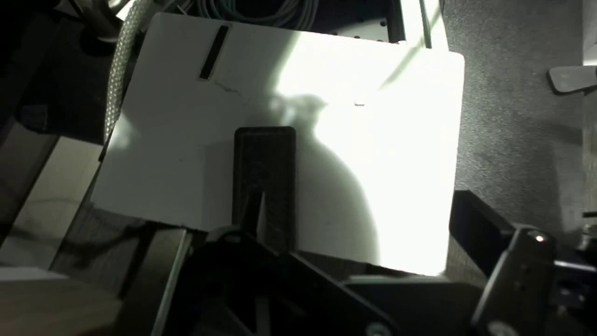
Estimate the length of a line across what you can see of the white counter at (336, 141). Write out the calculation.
Physical span ~ 30.0 cm
Opposite edges: (123, 100), (455, 165)
Apparent span = sqrt((455 - 123)**2 + (165 - 100)**2) = 338 px
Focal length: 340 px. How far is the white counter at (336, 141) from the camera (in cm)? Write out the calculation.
Depth = focal length * physical span / apparent span = 340 * 30.0 / 338 = 30.2 cm
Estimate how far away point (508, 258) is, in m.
0.097
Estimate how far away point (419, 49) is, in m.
0.314
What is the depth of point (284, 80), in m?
0.313
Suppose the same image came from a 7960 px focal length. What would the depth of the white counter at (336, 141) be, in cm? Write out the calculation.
Depth = focal length * physical span / apparent span = 7960 * 30.0 / 338 = 706.5 cm
